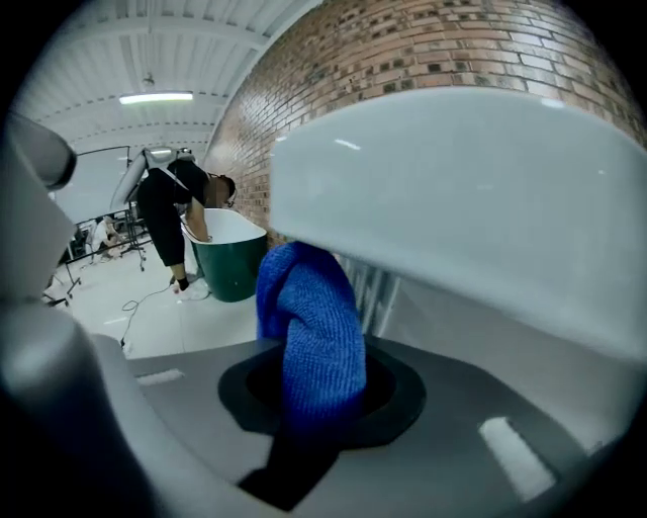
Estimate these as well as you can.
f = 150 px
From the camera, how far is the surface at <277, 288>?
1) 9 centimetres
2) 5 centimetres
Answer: 1
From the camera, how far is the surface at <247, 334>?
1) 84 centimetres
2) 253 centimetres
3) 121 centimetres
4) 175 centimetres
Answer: 1
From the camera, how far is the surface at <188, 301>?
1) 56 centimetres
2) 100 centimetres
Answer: 2
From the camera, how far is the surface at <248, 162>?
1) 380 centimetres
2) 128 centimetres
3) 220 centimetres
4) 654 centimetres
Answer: 2
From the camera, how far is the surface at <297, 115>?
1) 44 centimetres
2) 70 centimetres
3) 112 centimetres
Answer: 2
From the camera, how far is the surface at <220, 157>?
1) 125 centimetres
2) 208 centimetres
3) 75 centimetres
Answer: 2
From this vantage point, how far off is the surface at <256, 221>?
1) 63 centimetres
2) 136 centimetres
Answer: 2
